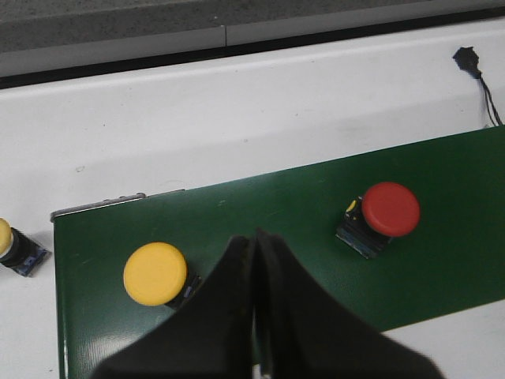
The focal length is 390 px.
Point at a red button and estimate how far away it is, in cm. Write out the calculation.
Location: (390, 205)
Endpoints: (362, 209), (419, 209)
Apparent span = 419 - 362 = 57 px
Real span: about 4.0 cm
Distance from the camera = focal length * real span / apparent span = 390 * 4.0 / 57 = 27.4 cm
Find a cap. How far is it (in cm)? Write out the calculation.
Location: (155, 272)
Endpoints: (123, 273), (186, 273)
Apparent span = 186 - 123 = 63 px
Real span: about 4.2 cm
Distance from the camera = focal length * real span / apparent span = 390 * 4.2 / 63 = 26.0 cm
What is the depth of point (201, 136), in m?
0.435
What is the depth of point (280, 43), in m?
0.482
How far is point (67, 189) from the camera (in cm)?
40.6
